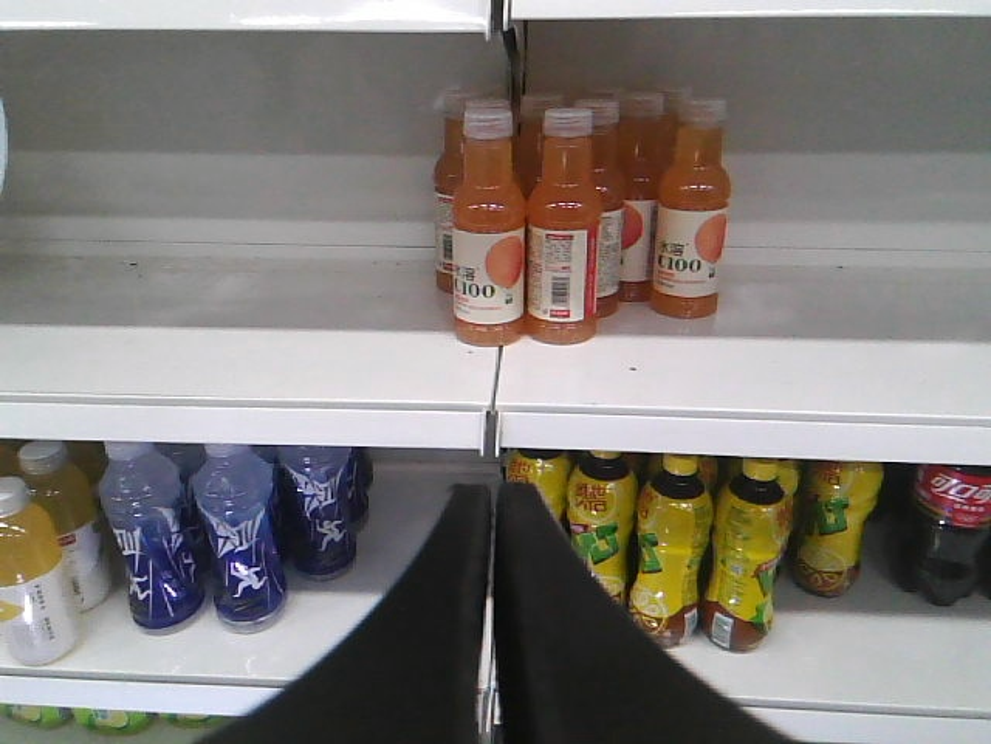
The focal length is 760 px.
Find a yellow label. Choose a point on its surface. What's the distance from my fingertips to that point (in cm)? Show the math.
Where the fingertips would meet: at (493, 538), depth ≈ 12.0 cm
Yellow label: at (672, 526), depth ≈ 68.5 cm
Forward = object depth - fingertip depth = 68.5 - 12.0 = 56.5 cm
Right of the fingertips ≈ 16.1 cm
Down from the fingertips ≈ 13.0 cm
Straight-line distance = √(forward² + right² + down²) = √(56.5² + 16.1² + 13.0²) = 60.2 cm
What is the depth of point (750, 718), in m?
0.06
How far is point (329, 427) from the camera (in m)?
0.59
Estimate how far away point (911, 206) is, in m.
0.83
